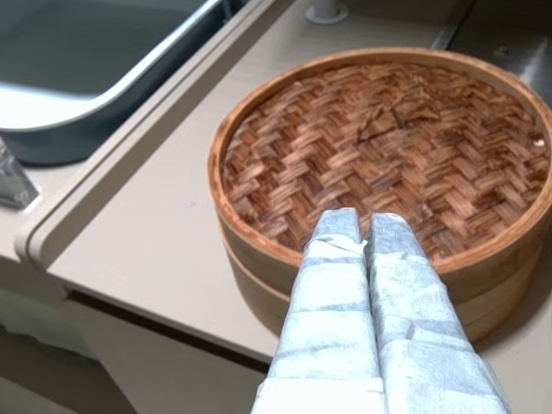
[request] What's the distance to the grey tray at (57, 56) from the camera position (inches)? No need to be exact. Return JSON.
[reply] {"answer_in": 34}
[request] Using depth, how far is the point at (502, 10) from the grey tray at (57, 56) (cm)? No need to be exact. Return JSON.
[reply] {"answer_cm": 60}
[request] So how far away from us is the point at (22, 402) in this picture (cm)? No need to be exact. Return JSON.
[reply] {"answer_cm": 125}
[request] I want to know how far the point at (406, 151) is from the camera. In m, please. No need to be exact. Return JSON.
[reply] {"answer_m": 0.46}
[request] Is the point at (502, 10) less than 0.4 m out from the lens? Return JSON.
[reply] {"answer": false}
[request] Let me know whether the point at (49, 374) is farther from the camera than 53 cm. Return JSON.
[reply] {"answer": true}
